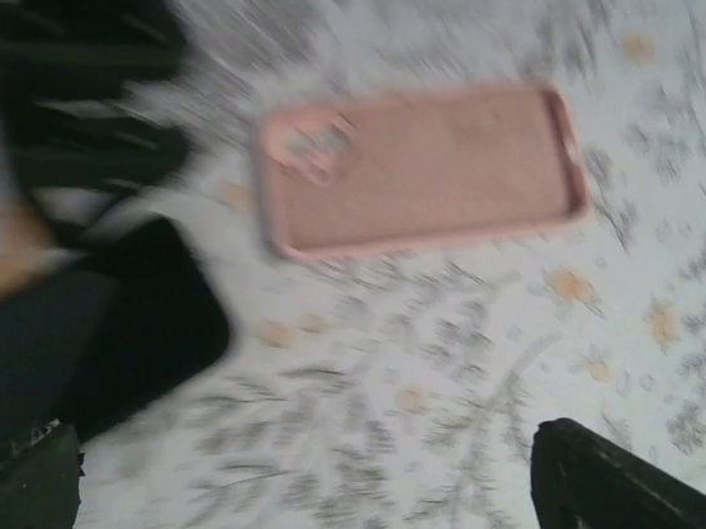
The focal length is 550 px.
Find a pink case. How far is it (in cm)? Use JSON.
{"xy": [399, 171], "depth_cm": 27.0}
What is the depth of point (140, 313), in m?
0.249
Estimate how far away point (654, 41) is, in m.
0.291
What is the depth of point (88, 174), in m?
0.170
